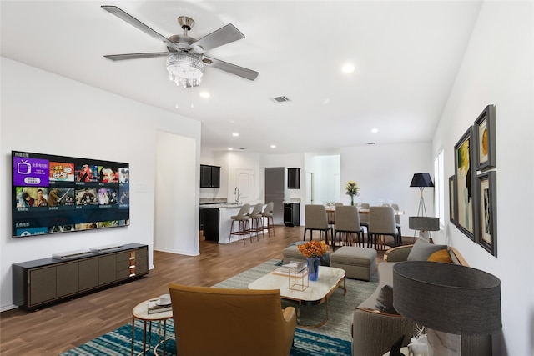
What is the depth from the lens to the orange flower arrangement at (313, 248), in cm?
326.6
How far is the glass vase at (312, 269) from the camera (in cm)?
330.3
